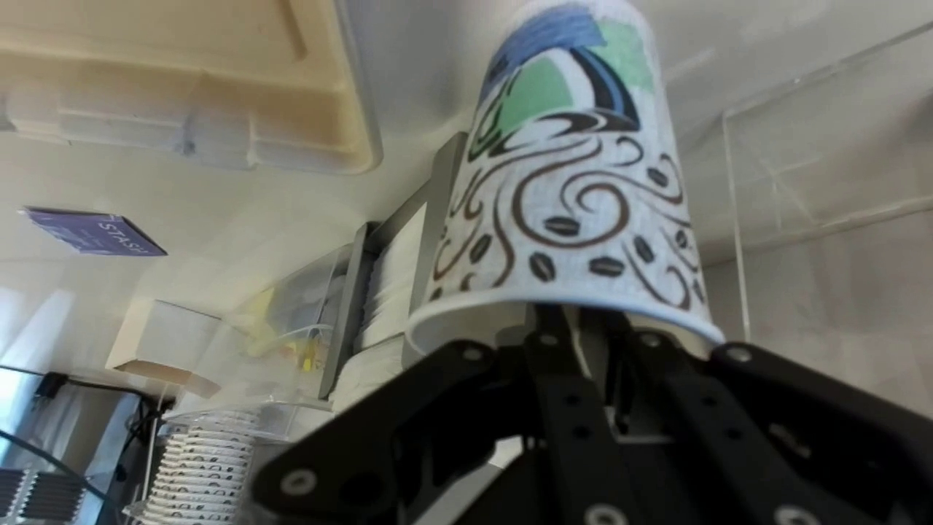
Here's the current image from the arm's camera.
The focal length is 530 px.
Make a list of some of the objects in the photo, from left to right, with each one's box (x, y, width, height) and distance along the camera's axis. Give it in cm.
1. beige plastic container: [0, 0, 381, 174]; 22.8 cm
2. purple tea packet: [20, 208, 147, 49]; 40.3 cm
3. white cardboard box: [106, 299, 115, 97]; 56.0 cm
4. stack of paper cups: [139, 411, 120, 114]; 68.1 cm
5. clear plastic container: [166, 246, 185, 193]; 42.7 cm
6. clear plastic container: [707, 31, 226, 385]; 24.3 cm

